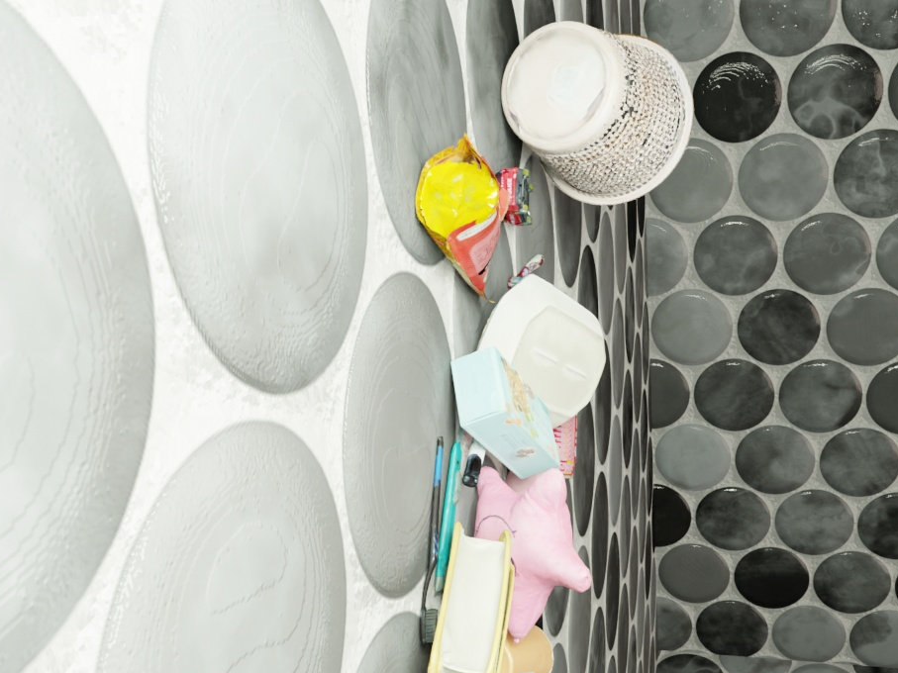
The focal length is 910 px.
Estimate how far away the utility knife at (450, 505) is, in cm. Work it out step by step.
Edge pixels: (459, 434), (440, 594)
Physical span across the view ≈ 15.7 cm
Span in the image = √((459 − 440)² + (594 − 434)²) = 161 px
Distance from the camera = focal length × physical span / span in the image = 910 × 15.7 / 161 = 88.7 cm
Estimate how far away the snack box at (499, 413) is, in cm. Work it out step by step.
Edge pixels: (453, 360), (548, 470)
Physical span across the view ≈ 15.1 cm
Span in the image = √((548 − 453)² + (470 − 360)²) = 145 px
Distance from the camera = focal length × physical span / span in the image = 910 × 15.1 / 145 = 94.8 cm
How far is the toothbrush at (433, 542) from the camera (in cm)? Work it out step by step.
Edge pixels: (438, 437), (426, 646)
Physical span across the view ≈ 19.1 cm
Span in the image = √((438 − 426)² + (646 − 437)²) = 209 px
Distance from the camera = focal length × physical span / span in the image = 910 × 19.1 / 209 = 83.2 cm
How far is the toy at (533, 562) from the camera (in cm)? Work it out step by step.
Edge pixels: (484, 467), (529, 634)
Physical span across the view ≈ 17.4 cm
Span in the image = √((529 − 484)² + (634 − 467)²) = 173 px
Distance from the camera = focal length × physical span / span in the image = 910 × 17.4 / 173 = 91.5 cm
